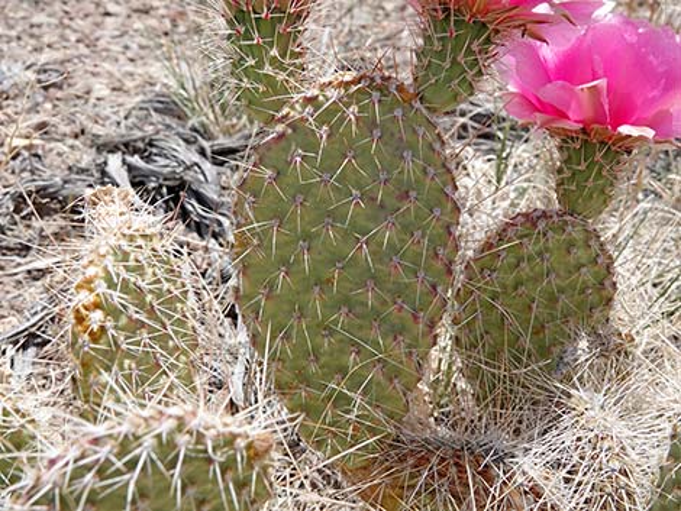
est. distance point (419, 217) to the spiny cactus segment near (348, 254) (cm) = 2.5
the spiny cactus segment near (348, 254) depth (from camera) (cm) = 58.5
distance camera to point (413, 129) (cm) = 57.9
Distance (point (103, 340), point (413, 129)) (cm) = 11.7
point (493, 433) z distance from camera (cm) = 63.1
